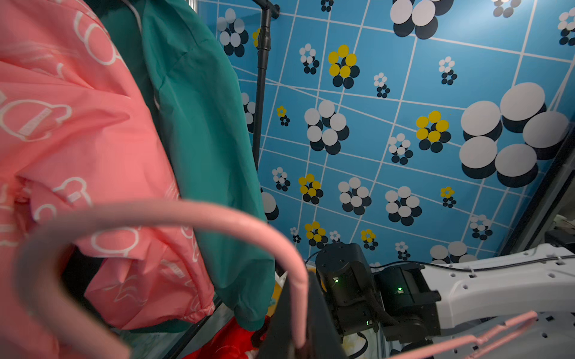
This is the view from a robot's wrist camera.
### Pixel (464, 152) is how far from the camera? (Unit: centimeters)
50.2

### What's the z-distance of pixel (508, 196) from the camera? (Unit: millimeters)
499

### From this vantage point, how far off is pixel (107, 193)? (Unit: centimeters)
13.8

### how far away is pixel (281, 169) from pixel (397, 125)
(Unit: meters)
0.370

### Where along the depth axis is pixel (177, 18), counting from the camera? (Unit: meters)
0.194

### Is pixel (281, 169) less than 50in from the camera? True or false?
True.

